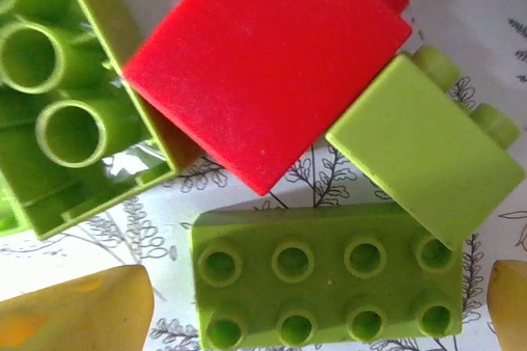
Q1. Estimate the distance between the camera and the green brick at pixel (290, 277). Measure in inches. Leave out the unit.
A1. 3.5

Q2. I'd like to know the width of the green brick at pixel (290, 277). Measure in inches. Leave out the unit.
A2. 1.2

Q3. Tell me how long the green brick at pixel (290, 277) is, end to end. Measure in inches. Leave out the unit.
A3. 2.4

